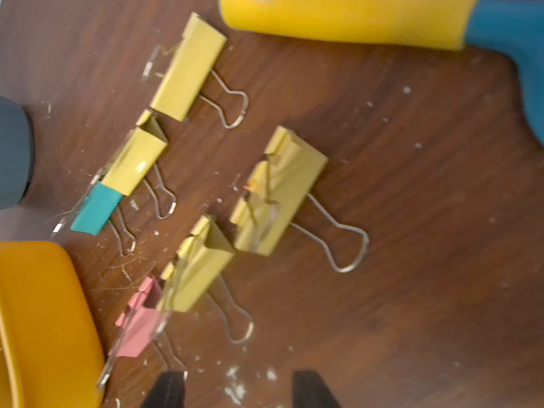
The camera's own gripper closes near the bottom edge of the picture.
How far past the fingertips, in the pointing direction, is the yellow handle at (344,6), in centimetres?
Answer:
8.0 centimetres
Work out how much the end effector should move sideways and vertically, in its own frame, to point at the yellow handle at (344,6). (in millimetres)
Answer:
Right by 43 millimetres, then up by 90 millimetres
